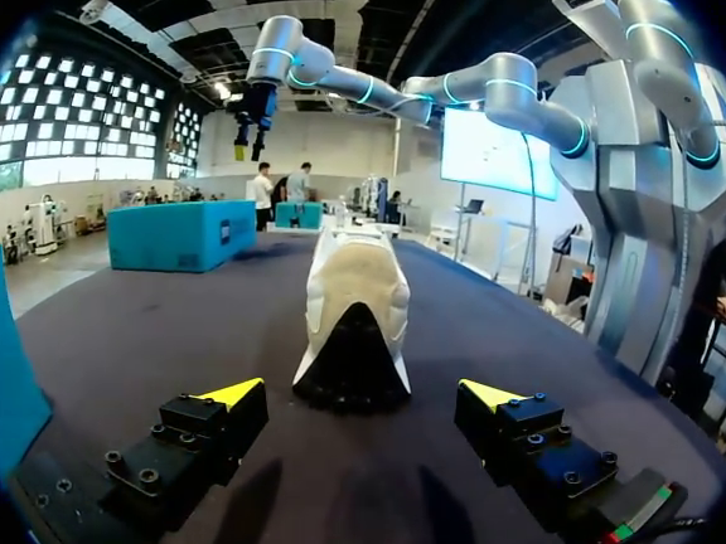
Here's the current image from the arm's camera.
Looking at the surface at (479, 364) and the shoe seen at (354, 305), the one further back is the surface at (479, 364).
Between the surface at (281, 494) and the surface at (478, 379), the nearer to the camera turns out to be the surface at (281, 494).
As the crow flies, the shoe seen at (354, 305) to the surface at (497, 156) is 216.7 cm.
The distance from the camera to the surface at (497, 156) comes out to 179.1 cm.
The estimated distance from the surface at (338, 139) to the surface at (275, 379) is 744.5 cm.
